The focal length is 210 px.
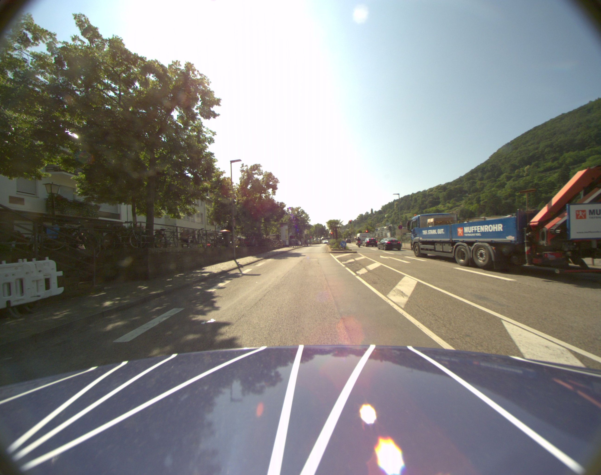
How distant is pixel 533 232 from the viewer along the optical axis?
6910 mm

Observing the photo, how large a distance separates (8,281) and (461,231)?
14.7m

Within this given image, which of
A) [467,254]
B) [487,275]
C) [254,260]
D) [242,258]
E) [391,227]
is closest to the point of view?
[487,275]

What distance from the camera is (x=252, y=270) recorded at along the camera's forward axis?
11191 mm

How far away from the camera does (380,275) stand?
9022mm

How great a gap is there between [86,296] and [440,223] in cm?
1622

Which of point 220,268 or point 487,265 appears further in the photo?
point 220,268

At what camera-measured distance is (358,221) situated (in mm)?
52128

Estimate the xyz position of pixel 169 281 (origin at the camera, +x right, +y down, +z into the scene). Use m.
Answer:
(-5.10, 1.61, 8.13)

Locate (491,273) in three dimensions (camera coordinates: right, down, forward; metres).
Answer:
(7.95, 1.41, 8.82)

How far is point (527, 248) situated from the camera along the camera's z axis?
22.8 ft

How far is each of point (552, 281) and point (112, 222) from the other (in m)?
30.5

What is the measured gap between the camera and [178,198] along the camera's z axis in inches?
422

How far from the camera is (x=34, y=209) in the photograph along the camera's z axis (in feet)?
48.8

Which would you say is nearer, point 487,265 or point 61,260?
point 61,260

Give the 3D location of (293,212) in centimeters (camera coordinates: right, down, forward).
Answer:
(-184, -602, 4626)

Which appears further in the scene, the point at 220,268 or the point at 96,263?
the point at 220,268

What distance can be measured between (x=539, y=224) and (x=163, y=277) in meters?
13.3

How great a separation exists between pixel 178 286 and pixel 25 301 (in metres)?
3.30

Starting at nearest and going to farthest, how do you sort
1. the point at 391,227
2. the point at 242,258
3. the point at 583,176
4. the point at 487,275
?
the point at 583,176, the point at 487,275, the point at 242,258, the point at 391,227

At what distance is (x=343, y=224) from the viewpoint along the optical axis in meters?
28.1

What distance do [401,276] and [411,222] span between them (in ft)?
30.2

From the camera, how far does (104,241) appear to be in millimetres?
8078
